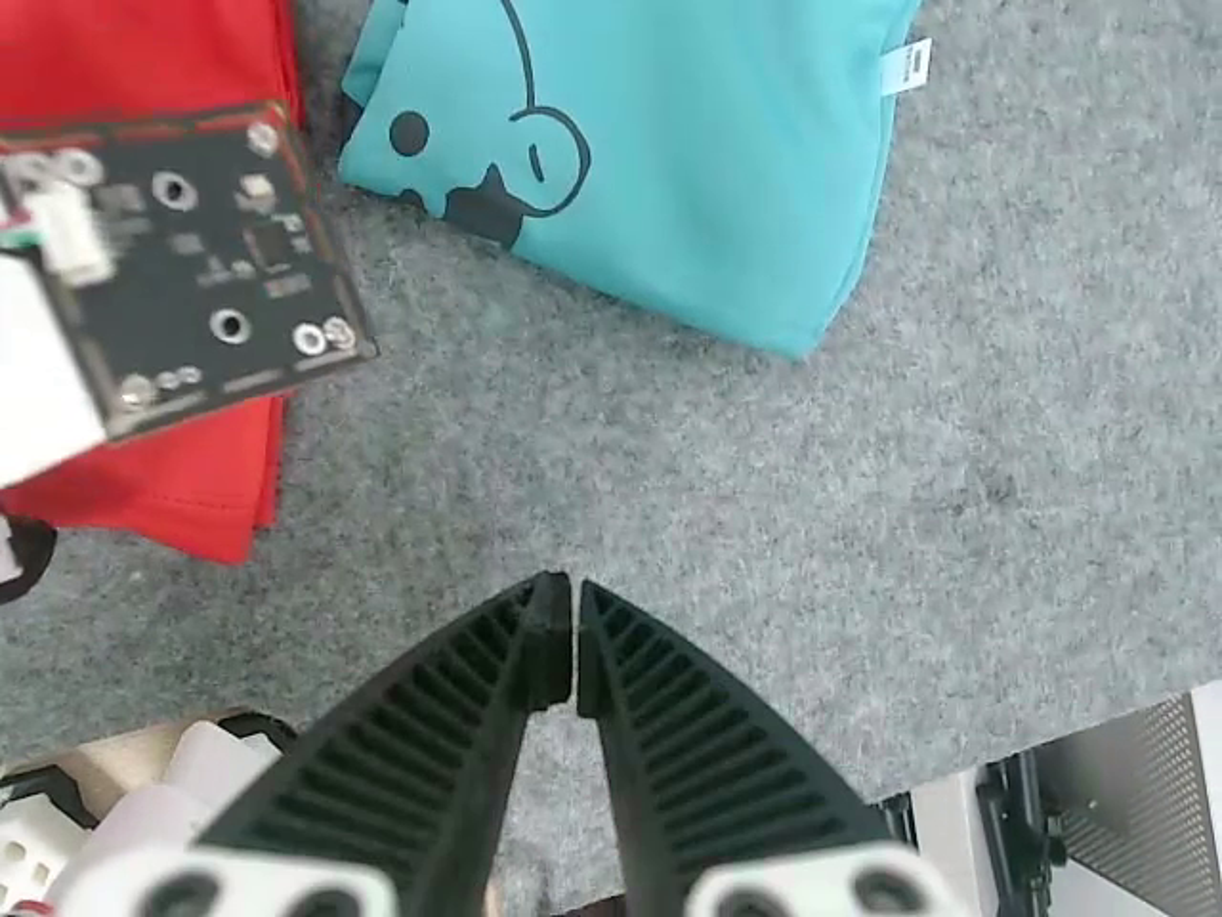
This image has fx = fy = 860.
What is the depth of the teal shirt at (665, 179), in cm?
24.2
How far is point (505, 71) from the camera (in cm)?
22.6
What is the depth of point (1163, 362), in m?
0.33
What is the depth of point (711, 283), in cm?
24.9
